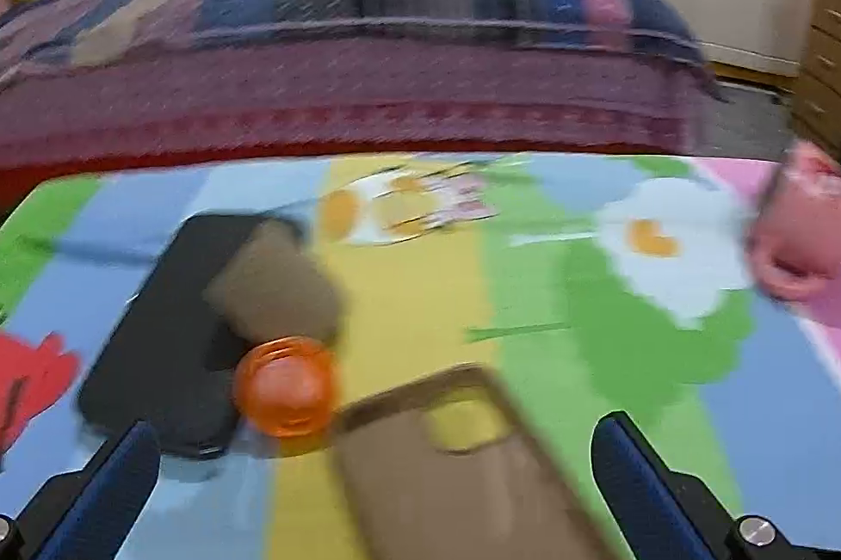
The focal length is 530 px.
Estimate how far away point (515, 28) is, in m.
0.875
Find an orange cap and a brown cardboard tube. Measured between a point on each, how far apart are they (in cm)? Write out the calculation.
Orange cap: pixel (287, 385), depth ≈ 20.9 cm
Brown cardboard tube: pixel (278, 285), depth ≈ 22.7 cm
Gap in the image plane ≈ 4.1 cm
Depth gap = 22.7 − 20.9 = 1.8 cm
Distance = √(gap in the image plane² + depth gap²) = √(4.1² + 1.8²) = 4.5 cm
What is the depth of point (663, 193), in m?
0.332
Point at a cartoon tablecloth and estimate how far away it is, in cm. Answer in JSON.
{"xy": [553, 345], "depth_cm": 24.3}
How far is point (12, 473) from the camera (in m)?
0.194
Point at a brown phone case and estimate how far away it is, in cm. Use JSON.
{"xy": [493, 551], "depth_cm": 16.6}
